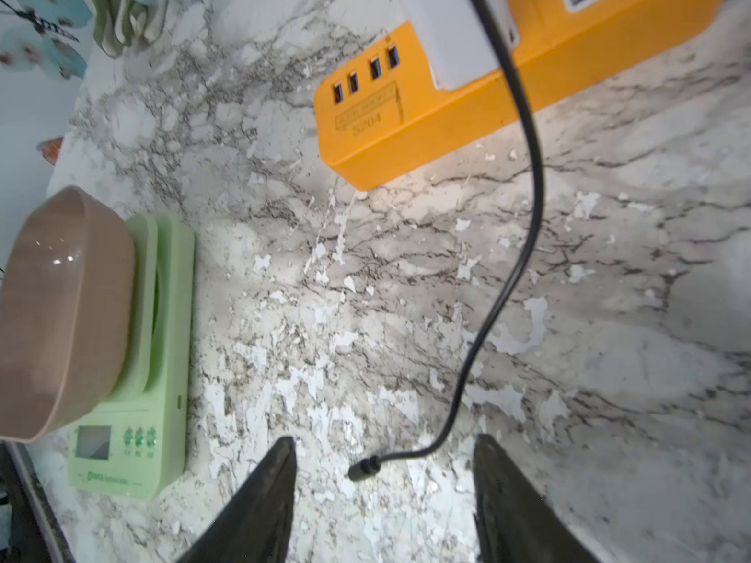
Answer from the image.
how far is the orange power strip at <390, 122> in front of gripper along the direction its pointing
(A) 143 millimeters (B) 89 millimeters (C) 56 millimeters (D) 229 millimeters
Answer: (B)
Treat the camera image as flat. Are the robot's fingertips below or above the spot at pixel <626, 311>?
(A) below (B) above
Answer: (A)
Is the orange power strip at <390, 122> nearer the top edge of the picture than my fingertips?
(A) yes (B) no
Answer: (A)
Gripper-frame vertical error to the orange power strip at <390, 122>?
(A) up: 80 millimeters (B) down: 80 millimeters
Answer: (A)
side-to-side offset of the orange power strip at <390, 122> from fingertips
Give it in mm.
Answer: right: 5 millimeters
